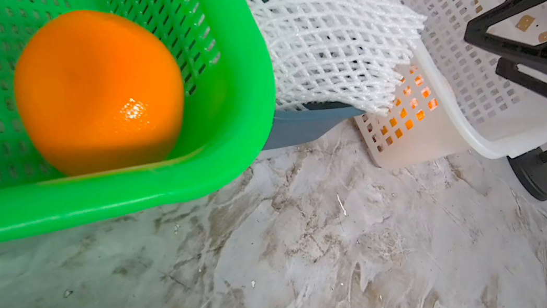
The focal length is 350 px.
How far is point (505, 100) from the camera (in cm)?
41.7
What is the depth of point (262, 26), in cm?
22.0
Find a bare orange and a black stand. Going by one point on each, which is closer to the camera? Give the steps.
Bare orange: pixel (99, 86), depth ≈ 14.4 cm
Black stand: pixel (531, 166), depth ≈ 52.8 cm
Compare the depths: 14.4 < 52.8
Answer: bare orange
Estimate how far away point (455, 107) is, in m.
0.24
